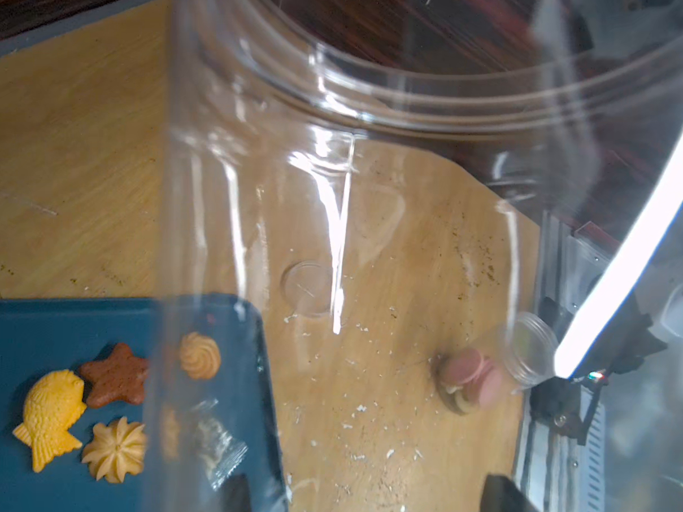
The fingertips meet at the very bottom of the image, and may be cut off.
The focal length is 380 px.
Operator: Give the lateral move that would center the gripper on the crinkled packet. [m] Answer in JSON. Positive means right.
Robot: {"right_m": -0.115}
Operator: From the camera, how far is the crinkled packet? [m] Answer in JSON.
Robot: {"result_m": 0.322}
